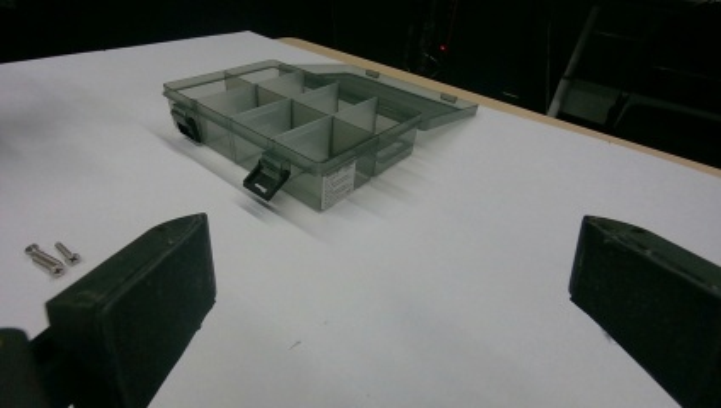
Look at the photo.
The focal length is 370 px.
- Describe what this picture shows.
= A gripper's two dark fingers frame a white work surface with an open, see-through divided organizer box and a few small metal screws off to the left.
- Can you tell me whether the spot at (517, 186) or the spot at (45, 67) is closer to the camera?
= spot at (517, 186)
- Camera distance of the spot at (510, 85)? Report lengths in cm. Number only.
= 167.4
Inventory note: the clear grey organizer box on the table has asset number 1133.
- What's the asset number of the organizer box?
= The organizer box's asset number is 1133.
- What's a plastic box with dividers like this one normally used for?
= It's normally used for storing and sorting small parts.
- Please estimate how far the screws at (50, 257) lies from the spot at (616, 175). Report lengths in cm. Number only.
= 45.0
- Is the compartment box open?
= Yes, it's open.
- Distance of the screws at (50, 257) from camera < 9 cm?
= No
